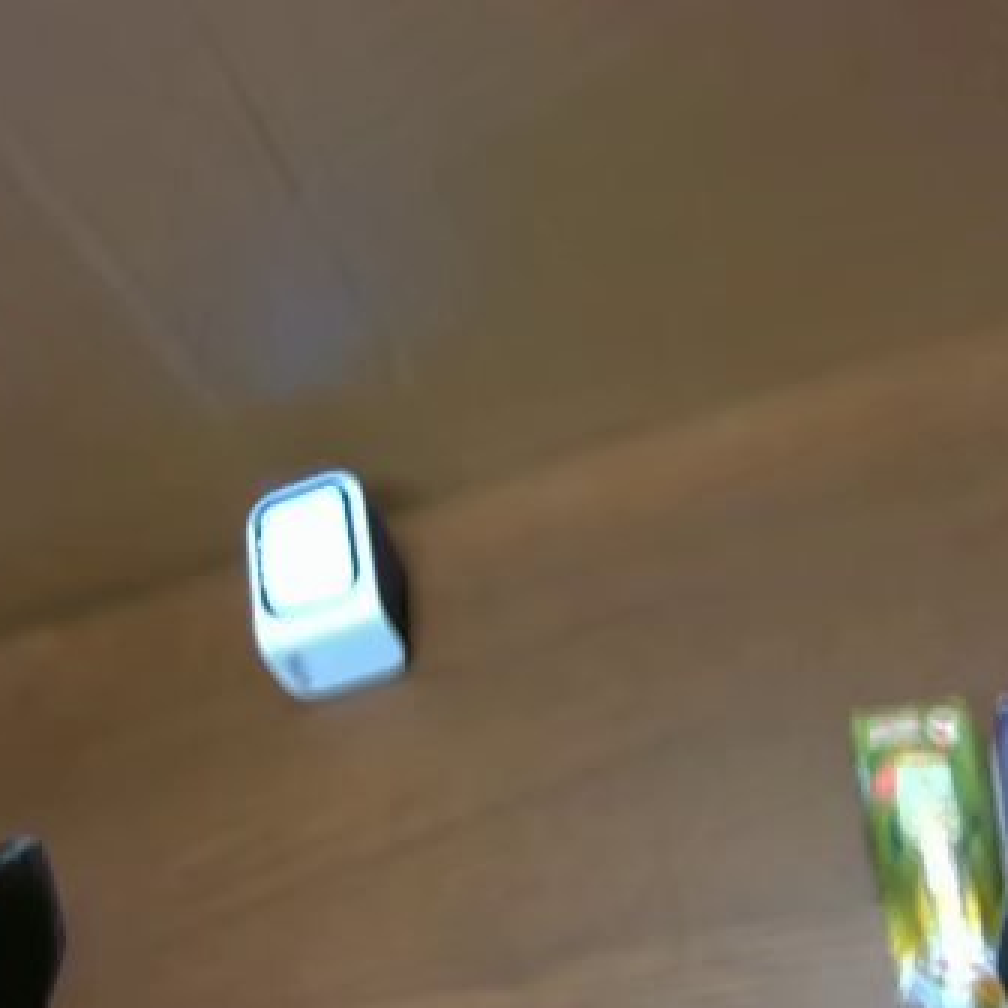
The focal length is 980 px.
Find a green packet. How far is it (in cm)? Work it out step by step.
Position in the image: (916, 748)
Opposite edges: (878, 880), (997, 859)
Size in pixels = sqrt((997 - 878)^2 + (880 - 859)^2) = 121 px
True size ≈ 5.0 cm
Depth = focal length * true size / size in pixels = 980 * 5.0 / 121 = 40.5 cm
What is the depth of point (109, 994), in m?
0.572
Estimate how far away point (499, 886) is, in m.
0.527
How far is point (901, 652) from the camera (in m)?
0.532
